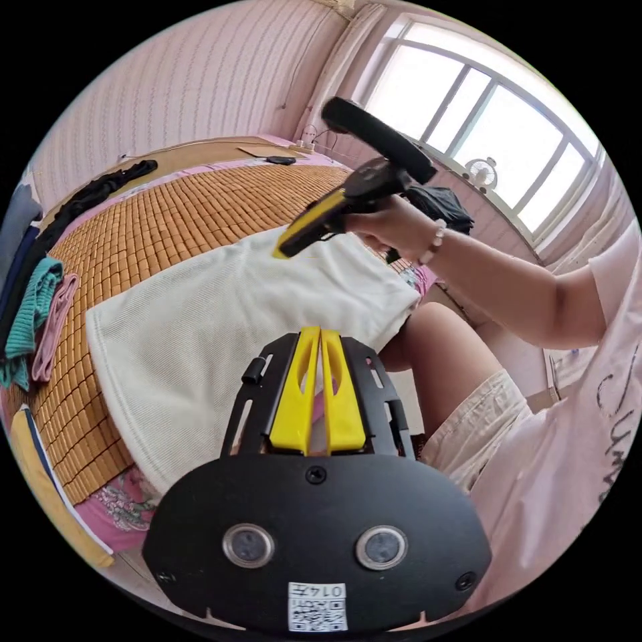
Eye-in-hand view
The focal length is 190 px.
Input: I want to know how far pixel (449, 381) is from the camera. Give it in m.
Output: I'd estimate 0.263 m.
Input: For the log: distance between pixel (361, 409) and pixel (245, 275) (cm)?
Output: About 26.5 cm, straight-line.
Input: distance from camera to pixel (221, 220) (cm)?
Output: Depth: 36.5 cm.
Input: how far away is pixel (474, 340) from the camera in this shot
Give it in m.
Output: About 0.279 m.
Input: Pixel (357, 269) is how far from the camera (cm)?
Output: It's about 37.4 cm away.
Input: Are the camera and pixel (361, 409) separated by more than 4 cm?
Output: yes
